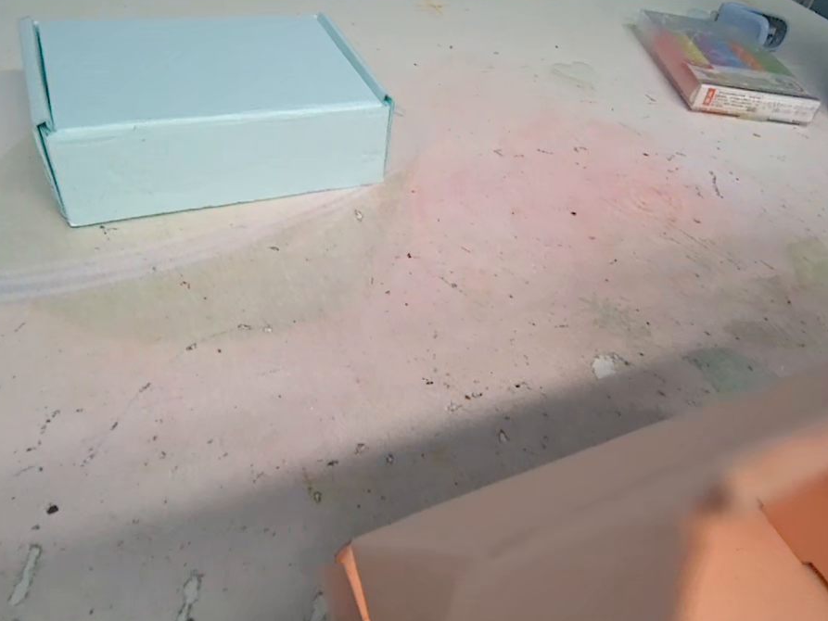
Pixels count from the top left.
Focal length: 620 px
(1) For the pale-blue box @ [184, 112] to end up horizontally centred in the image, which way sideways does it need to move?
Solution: Right
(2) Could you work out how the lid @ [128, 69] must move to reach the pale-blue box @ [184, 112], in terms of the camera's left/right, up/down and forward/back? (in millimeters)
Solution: Right: 32 millimetres, down: 24 millimetres, back: 17 millimetres
